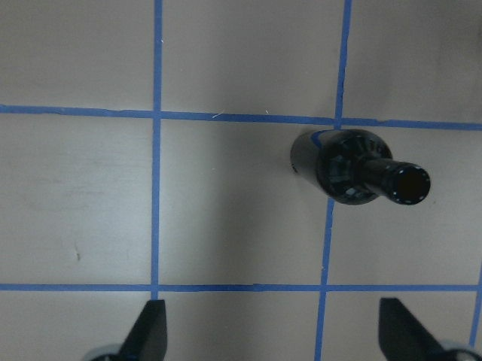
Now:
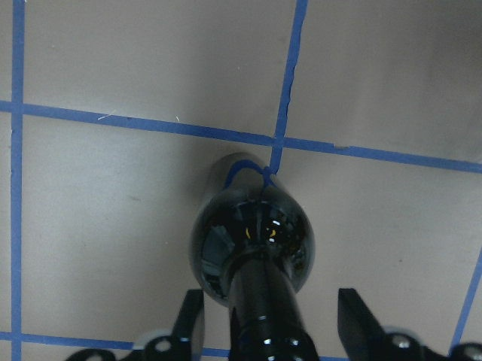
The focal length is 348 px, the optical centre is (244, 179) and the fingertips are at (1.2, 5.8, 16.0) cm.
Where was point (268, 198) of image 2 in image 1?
[360, 134]
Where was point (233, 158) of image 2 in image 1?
[308, 133]
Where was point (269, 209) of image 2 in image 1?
[363, 139]
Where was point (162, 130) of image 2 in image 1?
[256, 121]
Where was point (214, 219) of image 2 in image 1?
[329, 155]
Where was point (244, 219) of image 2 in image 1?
[350, 147]
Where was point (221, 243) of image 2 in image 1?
[339, 163]
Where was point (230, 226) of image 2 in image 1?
[343, 153]
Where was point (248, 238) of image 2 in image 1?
[357, 153]
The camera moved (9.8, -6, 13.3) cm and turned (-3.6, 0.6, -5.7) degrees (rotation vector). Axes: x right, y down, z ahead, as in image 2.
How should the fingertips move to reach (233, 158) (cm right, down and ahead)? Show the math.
In image 1: (308, 133)
Lens distortion: small
Corrected for the turn = (308, 133) rotated by (3.6, -0.6, 5.7) degrees = (310, 117)
Parallax in x = 310 - 233 = 77 px
Pixels from centre = 310 - 244 = 66 px
Depth = (focal length · move right - pixels from centre · move ahead) / parallax = (348 · 9.8 - 66 · 13.3) / 77 = (3410.4 - 877.8) / 77 = 2532.6 / 77 = 32.9 cm
Right of the camera = (x - centre x) · depth / focal length = (233 - 244) · 32.9 / 348 = -1.0 cm
Down from the camera = (y - centre y) · depth / focal length = (158 - 179) · 32.9 / 348 = -2.0 cm
Offset = (right, down, depth) - fingertips = (-1.0, -2.0, 32.9) - (1.2, 5.8, 16.0) = (-2.2, -7.8, 16.9) cm
Between the fingers? no
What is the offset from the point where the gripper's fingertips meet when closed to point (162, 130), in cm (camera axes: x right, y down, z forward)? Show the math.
In image 1: (256, 121)
Lens distortion: small
Corrected for the turn = (256, 121) rotated by (3.6, -0.6, 5.7) degrees = (259, 100)
Parallax in x = 259 - 162 = 97 px
Pixels from centre = 259 - 244 = 15 px
Depth = (focal length · move right - pixels from centre · move ahead) / parallax = (348 · 9.8 - 15 · 13.3) / 97 = (3410.4 - 199.5) / 97 = 3210.9 / 97 = 33.1 cm
Right of the camera = (x - centre x) · depth / focal length = (162 - 244) · 33.1 / 348 = -7.8 cm
Down from the camera = (y - centre y) · depth / focal length = (130 - 179) · 33.1 / 348 = -4.7 cm
Offset = (right, down, depth) - fingertips = (-7.8, -4.7, 33.1) - (1.2, 5.8, 16.0) = (-9.0, -10.5, 17.1) cm
Between the fingers? no
